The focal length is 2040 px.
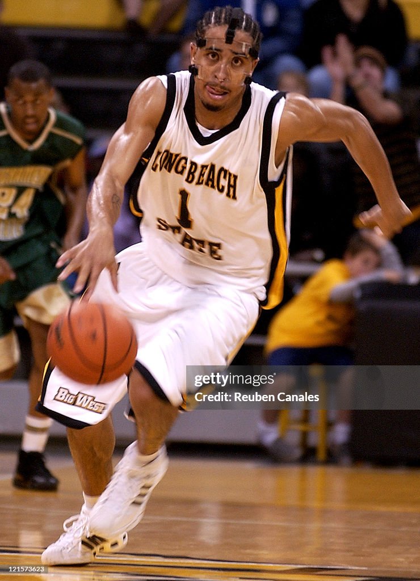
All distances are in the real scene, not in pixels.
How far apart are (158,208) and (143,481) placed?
1.15 meters

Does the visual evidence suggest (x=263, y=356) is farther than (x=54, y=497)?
Yes

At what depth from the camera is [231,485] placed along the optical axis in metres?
12.2

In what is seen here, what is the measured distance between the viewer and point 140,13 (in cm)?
1917

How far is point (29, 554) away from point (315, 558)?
1034 mm

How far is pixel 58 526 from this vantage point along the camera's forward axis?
870 cm

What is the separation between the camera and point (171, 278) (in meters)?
7.38

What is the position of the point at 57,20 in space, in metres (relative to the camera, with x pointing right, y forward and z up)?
(-1.50, 20.11, 2.67)

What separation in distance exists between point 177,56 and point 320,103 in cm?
983

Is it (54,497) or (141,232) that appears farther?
(54,497)

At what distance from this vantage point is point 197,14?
1786cm

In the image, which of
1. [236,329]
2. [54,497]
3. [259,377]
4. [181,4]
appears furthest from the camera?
[181,4]

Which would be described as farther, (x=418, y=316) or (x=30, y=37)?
(x=30, y=37)

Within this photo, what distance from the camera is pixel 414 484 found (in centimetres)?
1239

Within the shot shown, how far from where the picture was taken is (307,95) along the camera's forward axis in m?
16.2

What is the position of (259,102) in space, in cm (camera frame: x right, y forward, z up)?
(18, 726, 67)

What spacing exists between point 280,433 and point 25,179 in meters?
3.63

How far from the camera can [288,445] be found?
46.6 ft

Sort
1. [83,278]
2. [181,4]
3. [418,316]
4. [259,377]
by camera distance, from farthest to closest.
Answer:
[181,4] → [259,377] → [418,316] → [83,278]

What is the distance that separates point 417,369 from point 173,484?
197 centimetres

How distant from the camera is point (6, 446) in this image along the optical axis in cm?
1545

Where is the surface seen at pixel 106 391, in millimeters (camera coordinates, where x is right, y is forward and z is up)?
(-343, 6734, -335)

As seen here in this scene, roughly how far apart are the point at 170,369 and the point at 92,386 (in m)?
0.26
